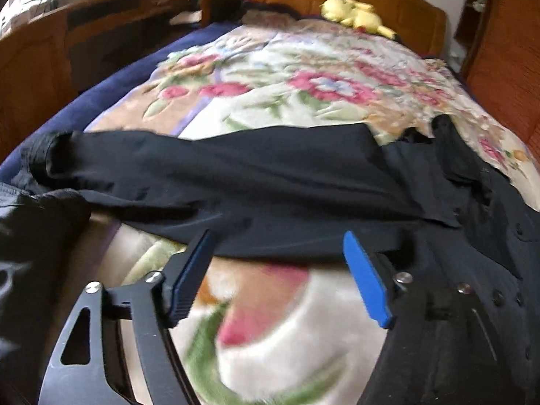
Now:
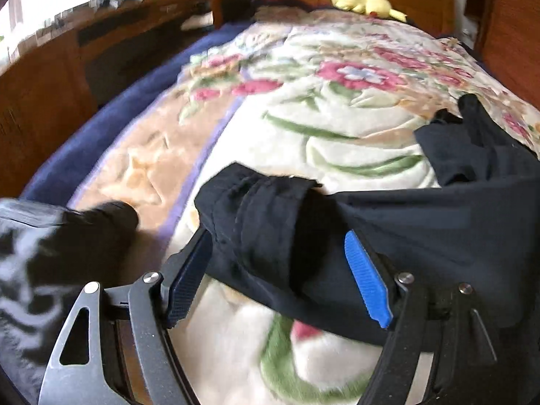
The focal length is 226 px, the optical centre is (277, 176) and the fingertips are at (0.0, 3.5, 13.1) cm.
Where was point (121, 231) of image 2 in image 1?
[70, 218]
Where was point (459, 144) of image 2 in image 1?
[426, 163]
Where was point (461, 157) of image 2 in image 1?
[425, 176]
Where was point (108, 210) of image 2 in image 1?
[61, 198]
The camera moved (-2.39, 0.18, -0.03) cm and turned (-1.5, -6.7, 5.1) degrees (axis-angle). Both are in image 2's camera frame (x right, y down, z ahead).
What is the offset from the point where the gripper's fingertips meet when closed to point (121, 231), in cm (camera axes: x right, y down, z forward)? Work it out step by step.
Same point in image 1: (70, 218)
Lens distortion: too large to triangulate
Estimated depth ≈ 14.2 cm
Right of the camera ≈ -12.2 cm
Down from the camera ≈ 4.3 cm
Offset = (right, down, depth) − fingertips = (-12.2, 4.3, 14.2) − (0.0, 3.5, 13.1) = (-12.2, 0.8, 1.1) cm
Between the fingers? no
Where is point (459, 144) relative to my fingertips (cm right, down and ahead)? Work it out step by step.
Same point in image 1: (426, 163)
Lens distortion: too large to triangulate
Estimated depth ≈ 19.9 cm
Right of the camera ≈ 21.4 cm
Down from the camera ≈ -3.8 cm
Offset = (right, down, depth) − fingertips = (21.4, -3.8, 19.9) − (0.0, 3.5, 13.1) = (21.4, -7.3, 6.8) cm
Between the fingers? no
